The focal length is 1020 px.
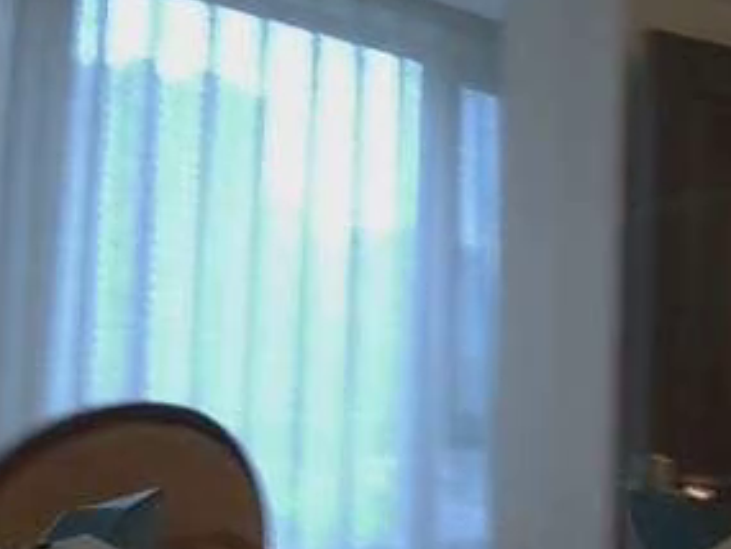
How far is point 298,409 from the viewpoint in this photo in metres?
2.467

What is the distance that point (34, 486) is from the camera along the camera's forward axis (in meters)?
1.568

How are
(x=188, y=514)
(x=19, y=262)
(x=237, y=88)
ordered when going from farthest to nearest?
(x=237, y=88)
(x=19, y=262)
(x=188, y=514)

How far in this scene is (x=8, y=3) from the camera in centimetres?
205.1

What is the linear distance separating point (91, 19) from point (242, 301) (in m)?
0.719

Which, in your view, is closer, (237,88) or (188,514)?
(188,514)

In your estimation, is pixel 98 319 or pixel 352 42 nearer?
pixel 98 319

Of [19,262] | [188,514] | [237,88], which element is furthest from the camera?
[237,88]

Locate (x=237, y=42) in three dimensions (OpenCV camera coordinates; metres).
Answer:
(-0.309, -0.558, 2.424)

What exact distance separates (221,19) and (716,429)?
4.821ft

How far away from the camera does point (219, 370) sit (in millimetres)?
2336

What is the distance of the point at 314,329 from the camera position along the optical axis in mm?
2515

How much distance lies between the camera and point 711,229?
2212 mm

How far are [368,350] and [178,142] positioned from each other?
0.726 meters

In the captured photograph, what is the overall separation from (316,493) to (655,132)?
1.168 meters

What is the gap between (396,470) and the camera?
2.631 m

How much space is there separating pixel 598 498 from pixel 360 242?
0.887m

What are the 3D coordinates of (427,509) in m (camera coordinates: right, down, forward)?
(0.162, 0.619, 2.670)

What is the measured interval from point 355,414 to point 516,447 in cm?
44.9

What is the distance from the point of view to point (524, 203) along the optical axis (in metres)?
2.390

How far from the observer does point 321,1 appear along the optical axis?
257.6 centimetres

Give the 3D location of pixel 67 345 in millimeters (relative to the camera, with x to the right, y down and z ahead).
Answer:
(-623, 148, 2104)

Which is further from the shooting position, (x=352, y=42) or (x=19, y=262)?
(x=352, y=42)
